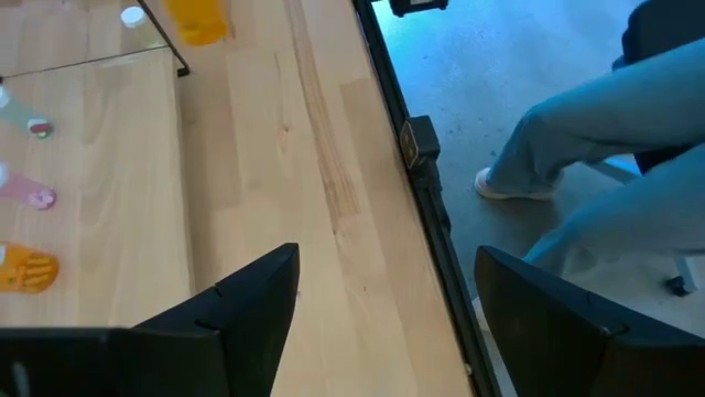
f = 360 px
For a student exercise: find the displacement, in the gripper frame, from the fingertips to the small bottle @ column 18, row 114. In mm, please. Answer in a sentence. You'd move 357 mm left, 17 mm up and 273 mm forward.
